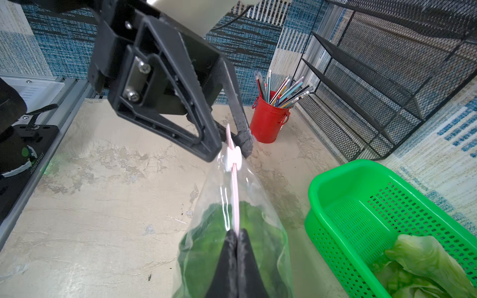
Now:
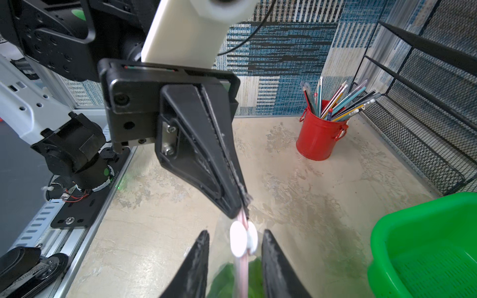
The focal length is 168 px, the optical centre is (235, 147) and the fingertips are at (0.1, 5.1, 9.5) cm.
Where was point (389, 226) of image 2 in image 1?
[319, 182]
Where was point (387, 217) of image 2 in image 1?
[318, 176]
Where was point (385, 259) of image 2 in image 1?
[317, 203]
